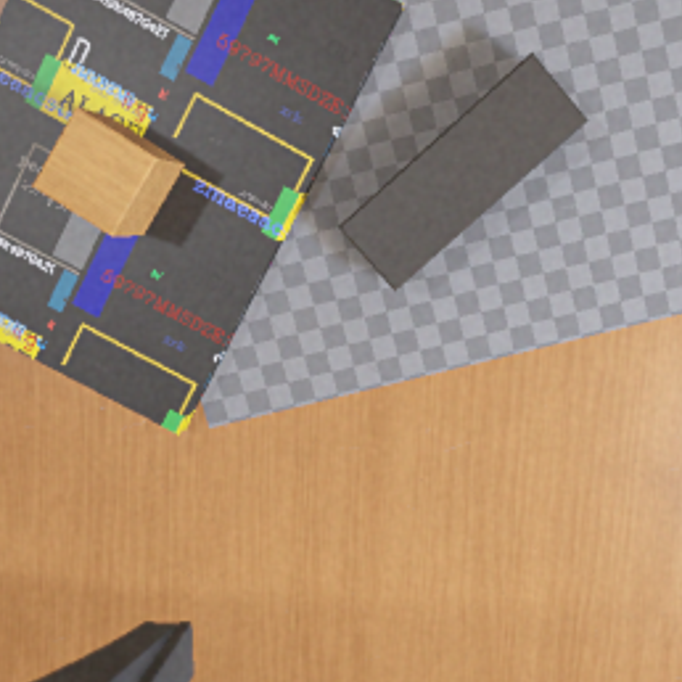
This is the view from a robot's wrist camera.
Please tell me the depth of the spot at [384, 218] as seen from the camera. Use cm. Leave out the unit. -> 38.0
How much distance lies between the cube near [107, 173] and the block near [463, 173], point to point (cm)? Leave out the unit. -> 15.2
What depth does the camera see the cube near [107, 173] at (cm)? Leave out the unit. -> 37.2
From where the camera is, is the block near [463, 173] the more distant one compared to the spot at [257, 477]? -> Nope
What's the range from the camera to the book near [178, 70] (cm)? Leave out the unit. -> 40.1
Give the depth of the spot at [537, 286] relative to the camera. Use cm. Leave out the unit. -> 40.3
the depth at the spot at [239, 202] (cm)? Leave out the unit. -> 40.6
